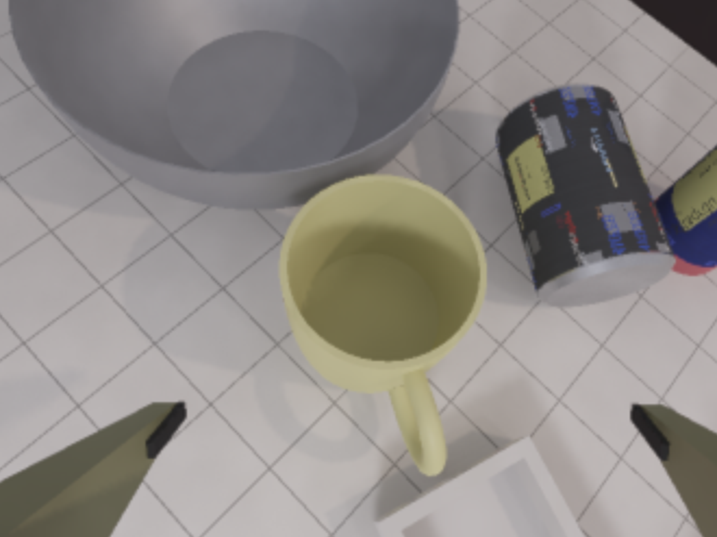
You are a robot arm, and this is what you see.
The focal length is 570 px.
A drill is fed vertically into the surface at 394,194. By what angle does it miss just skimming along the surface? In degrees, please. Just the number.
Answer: 1
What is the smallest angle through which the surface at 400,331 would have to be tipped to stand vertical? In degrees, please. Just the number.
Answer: 90
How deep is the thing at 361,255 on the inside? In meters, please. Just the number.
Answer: 0.08
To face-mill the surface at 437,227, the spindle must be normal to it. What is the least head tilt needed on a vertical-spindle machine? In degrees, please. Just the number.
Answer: 89
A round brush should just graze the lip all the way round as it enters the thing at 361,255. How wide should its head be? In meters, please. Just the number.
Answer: 0.08
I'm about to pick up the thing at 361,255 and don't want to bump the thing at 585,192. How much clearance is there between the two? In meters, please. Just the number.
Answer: 0.04
